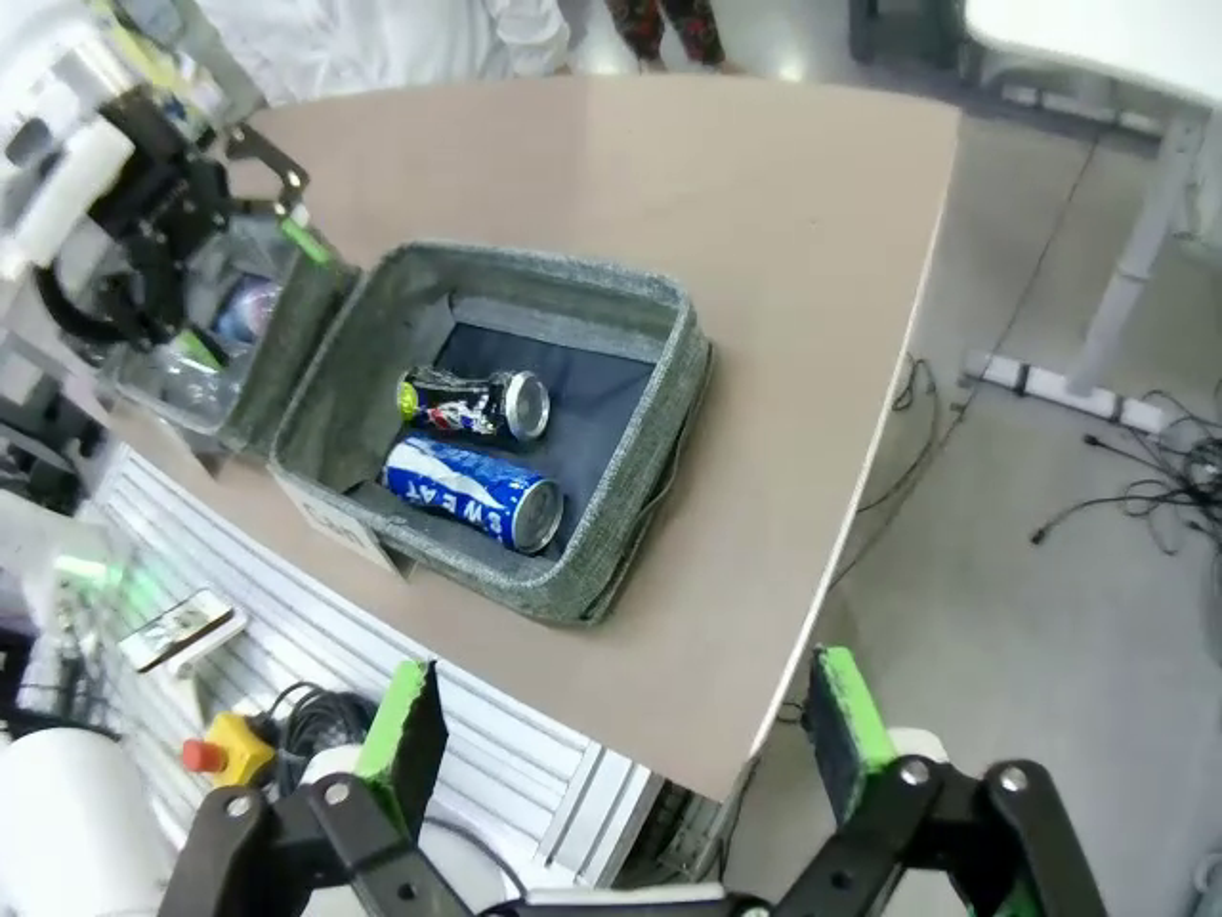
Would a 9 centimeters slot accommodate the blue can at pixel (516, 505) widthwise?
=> Yes.
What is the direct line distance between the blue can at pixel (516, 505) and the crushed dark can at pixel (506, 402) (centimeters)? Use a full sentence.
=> Going straight from the blue can at pixel (516, 505) to the crushed dark can at pixel (506, 402) covers 8.2 centimeters.
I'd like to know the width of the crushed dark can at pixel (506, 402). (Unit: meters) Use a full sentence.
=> The span of the crushed dark can at pixel (506, 402) from edge to edge is 0.039 meters.
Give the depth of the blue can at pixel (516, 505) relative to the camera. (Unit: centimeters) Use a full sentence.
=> In camera coordinates, the blue can at pixel (516, 505) has a depth of 44.1 centimeters.
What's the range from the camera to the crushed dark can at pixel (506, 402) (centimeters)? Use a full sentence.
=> The estimated depth of the crushed dark can at pixel (506, 402) from the camera is 48.1 centimeters.
